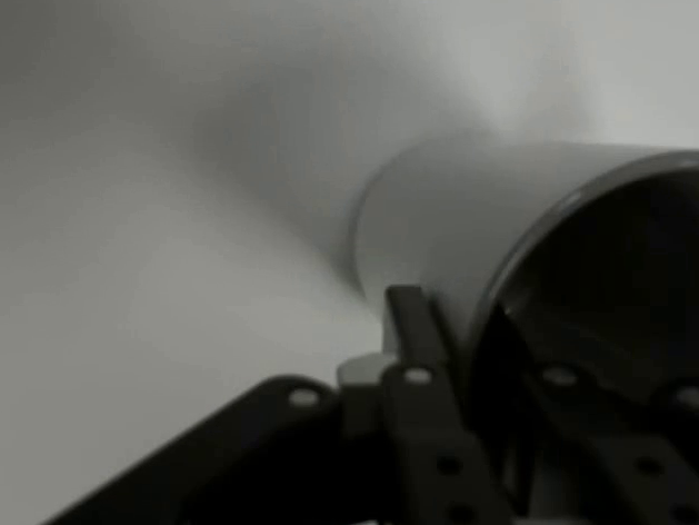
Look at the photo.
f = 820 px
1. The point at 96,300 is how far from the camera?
10.4 in
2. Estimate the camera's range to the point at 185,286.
10.6 in
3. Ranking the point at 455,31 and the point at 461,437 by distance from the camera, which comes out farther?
the point at 455,31
